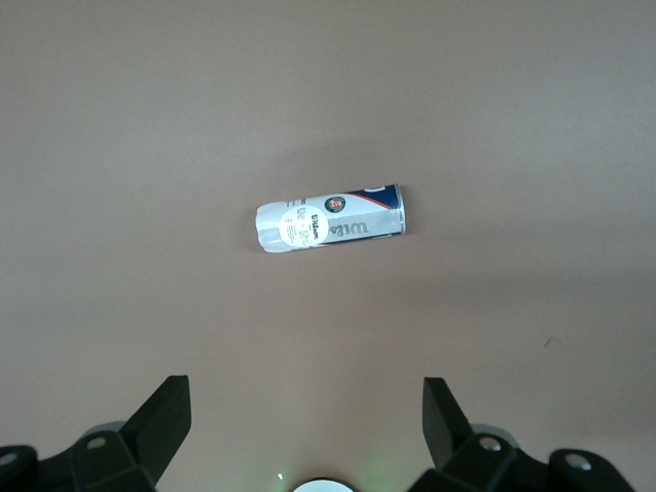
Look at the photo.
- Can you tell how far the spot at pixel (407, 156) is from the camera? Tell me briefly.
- The estimated depth of the spot at pixel (407, 156) from the camera is 60.7 cm.
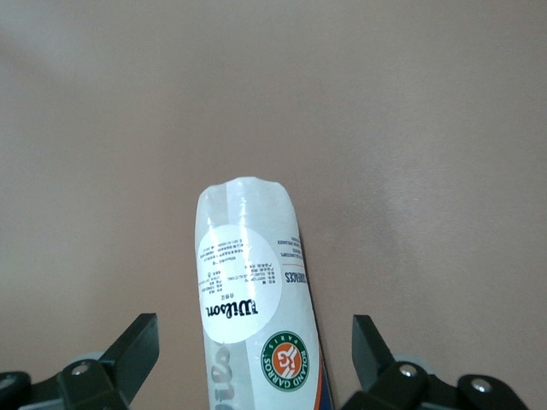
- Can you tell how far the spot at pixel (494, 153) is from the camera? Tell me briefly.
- The estimated depth of the spot at pixel (494, 153) from the camera is 23.5 cm.
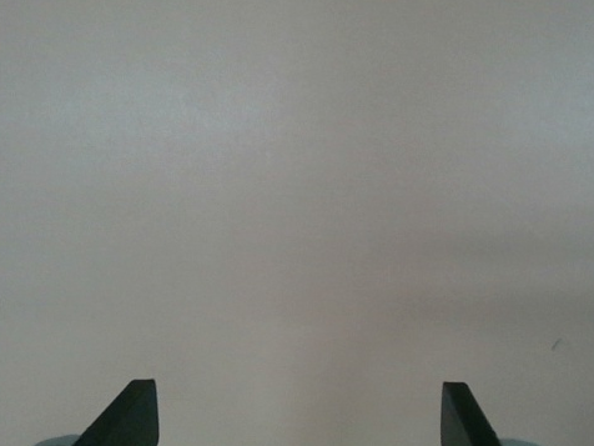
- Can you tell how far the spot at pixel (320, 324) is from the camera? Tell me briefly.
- The estimated depth of the spot at pixel (320, 324) from the camera is 70.3 cm.
